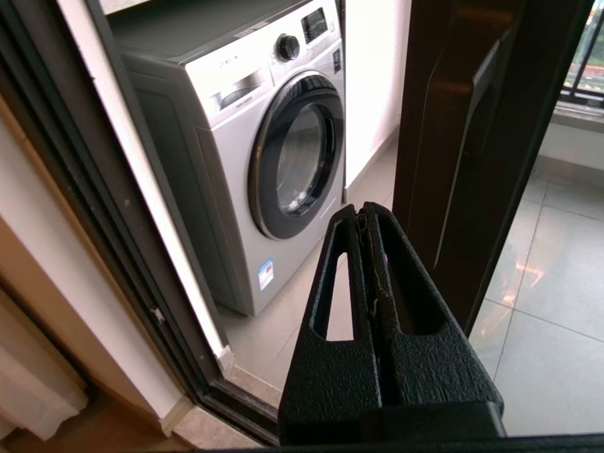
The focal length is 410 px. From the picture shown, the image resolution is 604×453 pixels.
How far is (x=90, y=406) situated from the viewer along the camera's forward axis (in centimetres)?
116.6

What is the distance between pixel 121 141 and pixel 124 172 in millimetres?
55

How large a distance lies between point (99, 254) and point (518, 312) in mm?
1178

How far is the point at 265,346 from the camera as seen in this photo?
126.8 cm

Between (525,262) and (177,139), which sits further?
(525,262)

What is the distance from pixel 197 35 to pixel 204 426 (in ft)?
3.14

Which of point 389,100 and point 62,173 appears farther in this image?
point 389,100

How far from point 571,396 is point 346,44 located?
1.23m

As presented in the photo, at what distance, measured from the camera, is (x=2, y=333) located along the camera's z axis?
916mm

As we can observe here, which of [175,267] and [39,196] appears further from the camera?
[175,267]

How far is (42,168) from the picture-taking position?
2.089 feet

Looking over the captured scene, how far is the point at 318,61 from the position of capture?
111.7cm

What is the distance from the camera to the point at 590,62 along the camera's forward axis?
150.4 centimetres

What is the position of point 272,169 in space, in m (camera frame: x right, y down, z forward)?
(-0.072, -0.142, 1.034)

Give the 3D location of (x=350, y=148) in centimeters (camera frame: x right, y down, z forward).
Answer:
(18.9, -29.9, 155.3)

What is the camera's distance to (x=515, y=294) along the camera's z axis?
1285 mm

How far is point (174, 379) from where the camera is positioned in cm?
104.6

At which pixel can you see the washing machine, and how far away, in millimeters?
[251, 156], 971 millimeters
